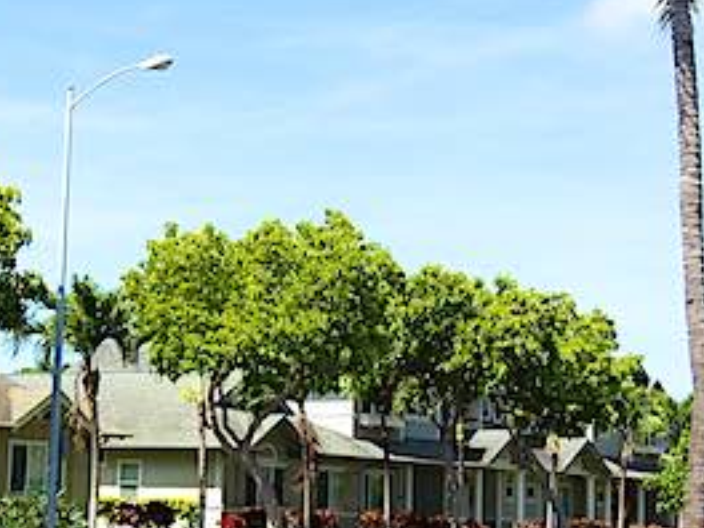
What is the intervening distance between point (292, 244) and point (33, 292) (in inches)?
387

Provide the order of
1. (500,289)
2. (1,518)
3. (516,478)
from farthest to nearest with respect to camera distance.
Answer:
(516,478)
(500,289)
(1,518)

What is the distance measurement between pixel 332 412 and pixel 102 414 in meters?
8.27

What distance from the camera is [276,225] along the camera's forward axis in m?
43.9

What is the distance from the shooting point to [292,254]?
43447 mm

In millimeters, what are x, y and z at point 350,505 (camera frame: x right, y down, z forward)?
(-65, 8154, 59765)

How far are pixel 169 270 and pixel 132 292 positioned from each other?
43.2 inches

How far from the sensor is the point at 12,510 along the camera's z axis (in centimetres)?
4126

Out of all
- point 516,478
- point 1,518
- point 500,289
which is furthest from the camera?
point 516,478

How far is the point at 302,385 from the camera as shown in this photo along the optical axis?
4219 cm

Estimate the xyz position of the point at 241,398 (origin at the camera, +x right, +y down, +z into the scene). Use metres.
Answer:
(-2.74, 3.33, 43.60)

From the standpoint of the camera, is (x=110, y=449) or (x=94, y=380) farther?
(x=110, y=449)

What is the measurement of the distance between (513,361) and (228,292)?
10319 mm

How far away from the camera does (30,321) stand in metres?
36.9

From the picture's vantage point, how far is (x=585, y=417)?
52.6 metres

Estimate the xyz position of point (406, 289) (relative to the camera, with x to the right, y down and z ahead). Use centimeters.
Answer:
(147, 71, 4886)

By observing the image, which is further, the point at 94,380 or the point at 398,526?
the point at 398,526

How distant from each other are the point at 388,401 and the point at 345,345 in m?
9.44

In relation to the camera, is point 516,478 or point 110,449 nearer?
point 110,449

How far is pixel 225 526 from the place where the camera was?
51963mm

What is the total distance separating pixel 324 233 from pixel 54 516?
11.5 m

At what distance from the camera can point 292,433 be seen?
181 feet

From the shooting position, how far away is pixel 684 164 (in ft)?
73.4
